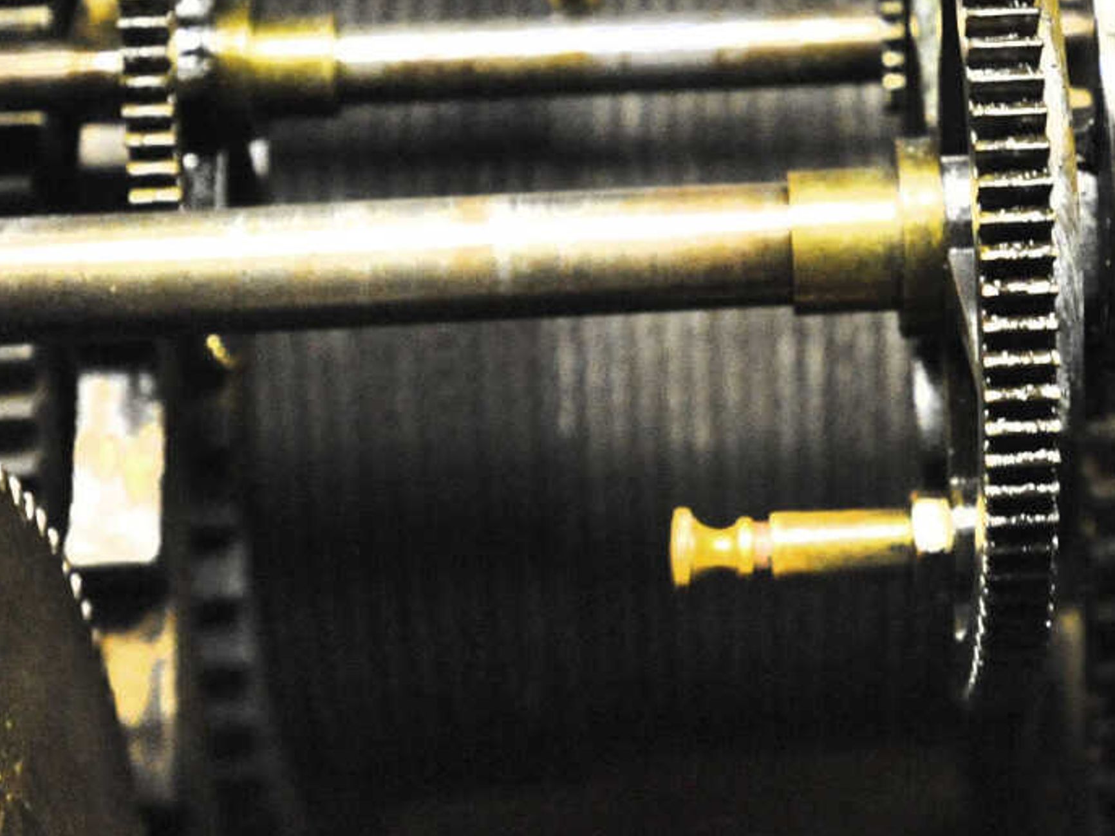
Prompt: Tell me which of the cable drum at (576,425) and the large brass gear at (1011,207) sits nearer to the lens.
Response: the large brass gear

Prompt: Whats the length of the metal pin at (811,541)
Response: 3.0 in

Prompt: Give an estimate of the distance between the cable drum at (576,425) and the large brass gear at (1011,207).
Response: 15.8 in

